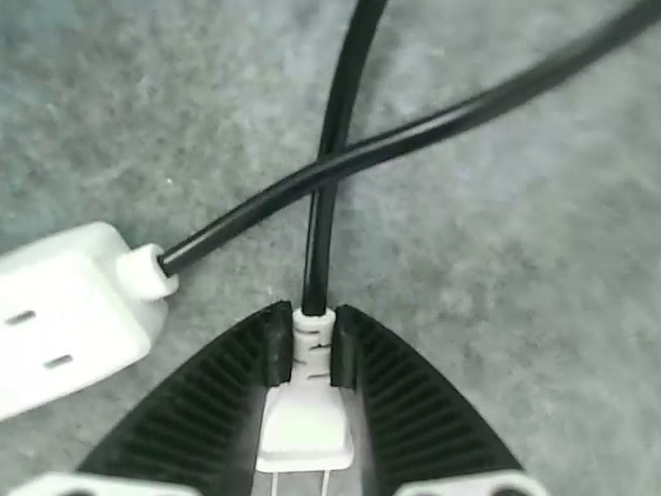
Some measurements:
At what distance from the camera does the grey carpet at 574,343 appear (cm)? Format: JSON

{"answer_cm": 14.5}

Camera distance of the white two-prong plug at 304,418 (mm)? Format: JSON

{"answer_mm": 136}

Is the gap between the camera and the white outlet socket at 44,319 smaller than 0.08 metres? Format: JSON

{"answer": false}

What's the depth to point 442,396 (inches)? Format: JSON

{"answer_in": 3.9}

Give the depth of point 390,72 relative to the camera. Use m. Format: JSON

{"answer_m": 0.112}

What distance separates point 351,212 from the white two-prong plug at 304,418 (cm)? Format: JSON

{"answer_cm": 5.3}

